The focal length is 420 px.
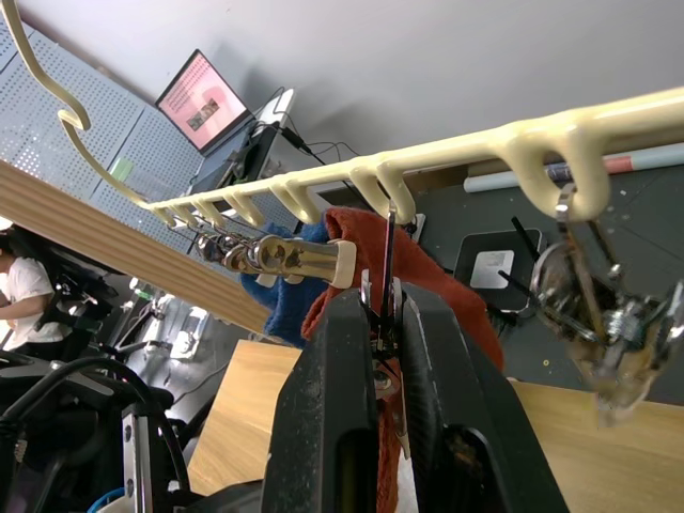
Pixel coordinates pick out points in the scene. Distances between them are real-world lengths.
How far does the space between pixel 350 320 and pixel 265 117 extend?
1.259 m

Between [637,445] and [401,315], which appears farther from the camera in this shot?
[637,445]

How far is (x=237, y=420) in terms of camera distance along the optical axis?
1.985ft

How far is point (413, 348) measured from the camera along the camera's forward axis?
0.261 feet

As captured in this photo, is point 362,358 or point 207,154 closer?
point 362,358

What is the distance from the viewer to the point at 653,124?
0.256 feet

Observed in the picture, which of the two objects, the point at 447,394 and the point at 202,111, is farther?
the point at 202,111

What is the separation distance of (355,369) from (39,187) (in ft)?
1.315

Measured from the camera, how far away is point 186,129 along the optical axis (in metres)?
1.396

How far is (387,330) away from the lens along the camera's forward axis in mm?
97

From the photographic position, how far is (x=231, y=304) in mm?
452

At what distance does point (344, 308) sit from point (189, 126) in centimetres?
146.2

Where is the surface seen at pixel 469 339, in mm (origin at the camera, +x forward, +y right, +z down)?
(76, 23, 16)

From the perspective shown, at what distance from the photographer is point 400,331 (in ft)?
0.309

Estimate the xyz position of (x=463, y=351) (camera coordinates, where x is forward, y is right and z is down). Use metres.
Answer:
(0.072, 0.021, 0.017)

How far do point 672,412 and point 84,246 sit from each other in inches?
19.03

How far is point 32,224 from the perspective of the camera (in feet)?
1.168

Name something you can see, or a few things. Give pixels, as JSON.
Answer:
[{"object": "clip", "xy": [384, 280]}]
